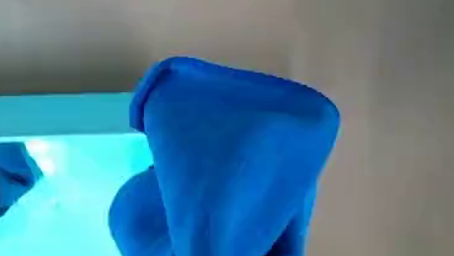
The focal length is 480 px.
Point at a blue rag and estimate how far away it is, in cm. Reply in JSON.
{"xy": [208, 227], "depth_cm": 14.8}
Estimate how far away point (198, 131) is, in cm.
16.4
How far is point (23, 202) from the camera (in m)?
0.456
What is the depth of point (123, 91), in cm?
40.3
